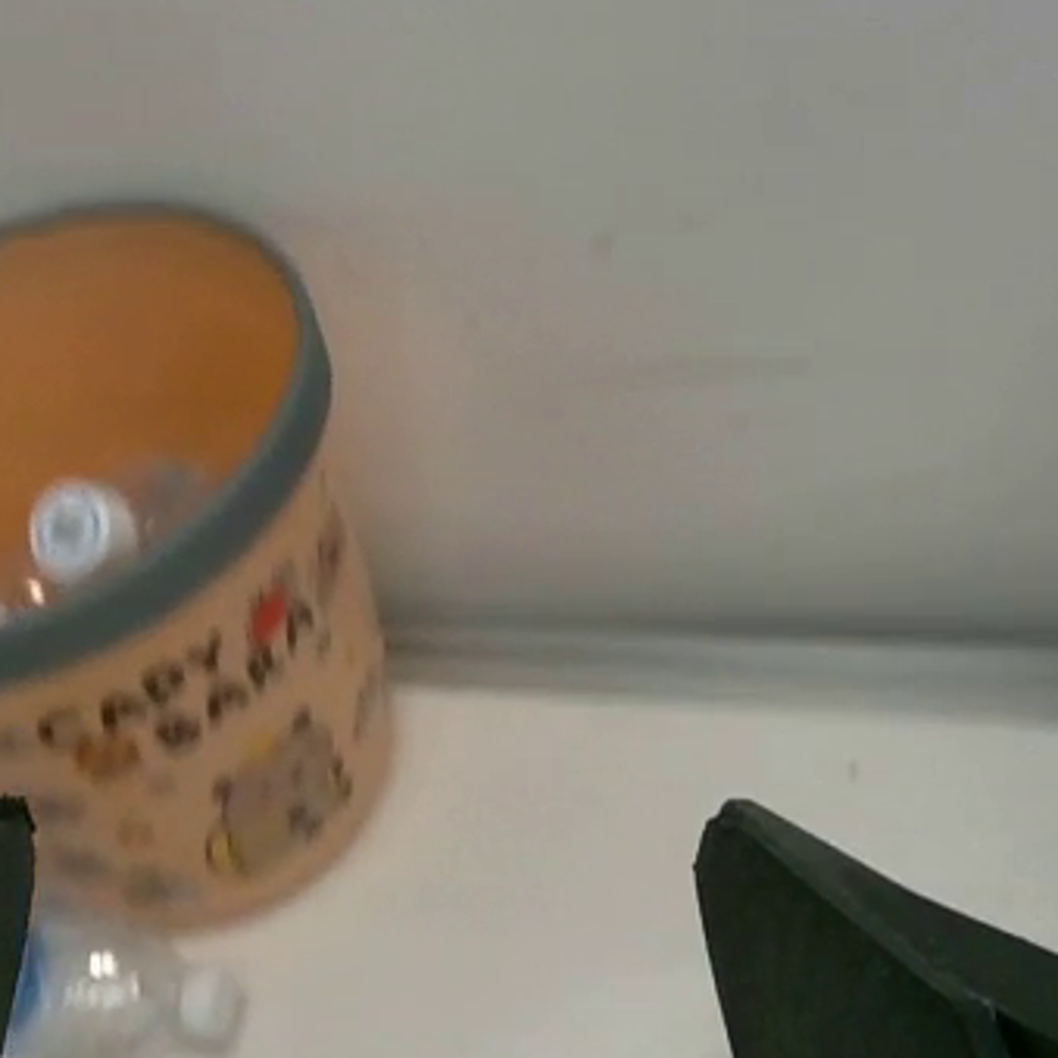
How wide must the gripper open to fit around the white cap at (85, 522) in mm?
Somewhere near 32 millimeters.
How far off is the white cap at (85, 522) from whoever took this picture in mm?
The depth is 384 millimeters.
